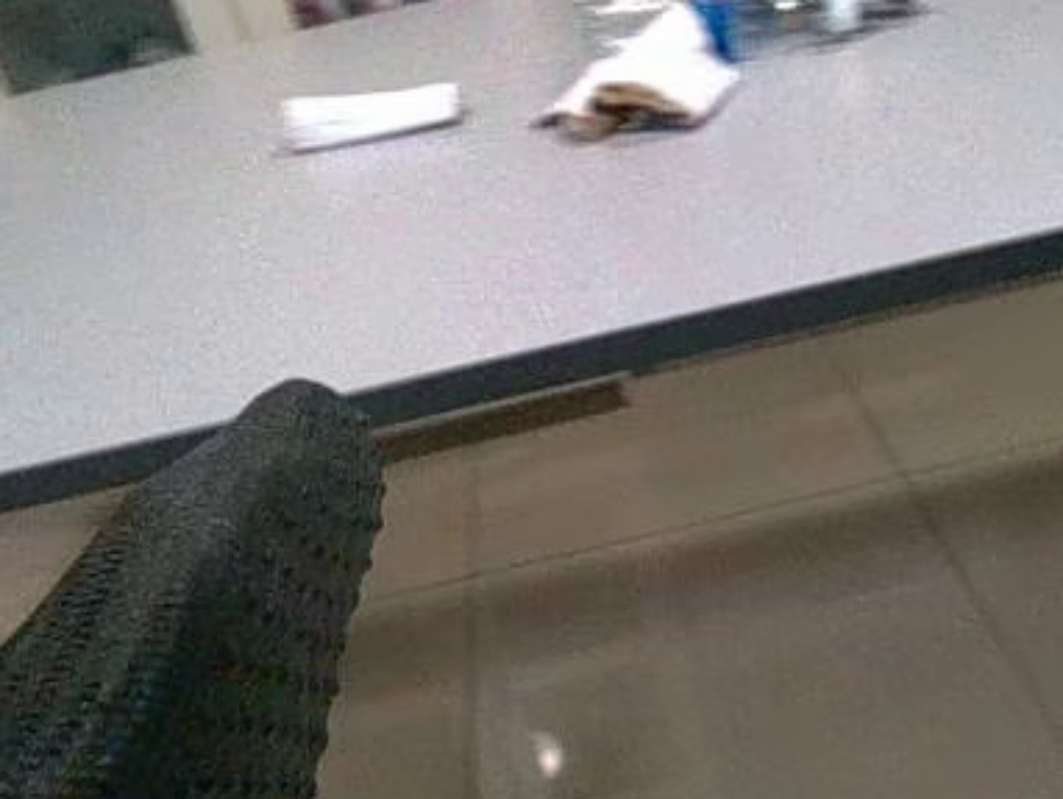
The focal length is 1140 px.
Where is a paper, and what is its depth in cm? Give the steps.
Position in the image: (315, 123)
Endpoints: (283, 126), (460, 109)
Apparent size = sqrt((460 - 283)^2 + (126 - 109)^2) = 178 px
Physical size ≈ 9.9 cm
Depth = focal length * physical size / apparent size = 1140 * 9.9 / 178 = 63.4 cm
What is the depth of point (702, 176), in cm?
47.8
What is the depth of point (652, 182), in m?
0.482
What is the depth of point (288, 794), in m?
0.078
